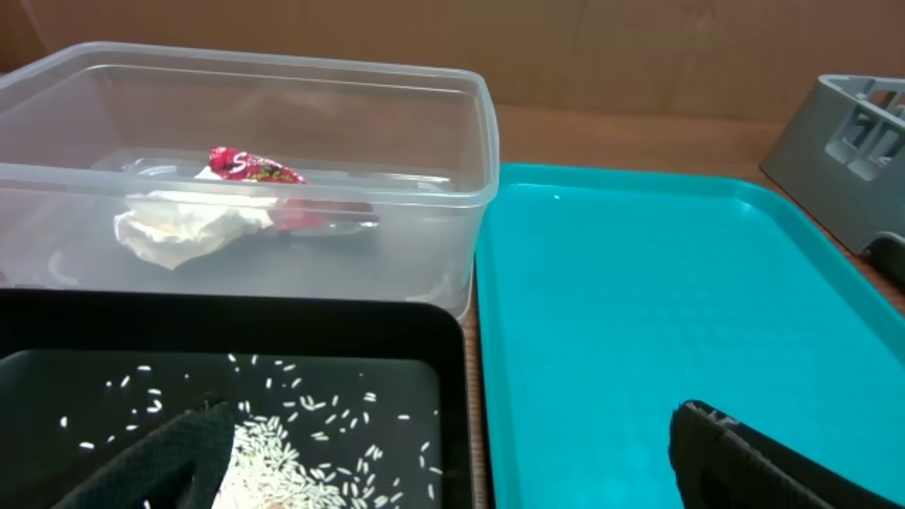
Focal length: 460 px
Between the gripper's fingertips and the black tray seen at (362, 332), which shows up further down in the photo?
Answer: the gripper's fingertips
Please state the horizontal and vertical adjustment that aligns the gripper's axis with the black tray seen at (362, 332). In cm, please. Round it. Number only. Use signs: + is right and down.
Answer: -5, 8
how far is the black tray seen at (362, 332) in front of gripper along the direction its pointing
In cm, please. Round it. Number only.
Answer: 15
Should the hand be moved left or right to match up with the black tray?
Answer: left
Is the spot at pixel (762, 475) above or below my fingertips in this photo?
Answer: below
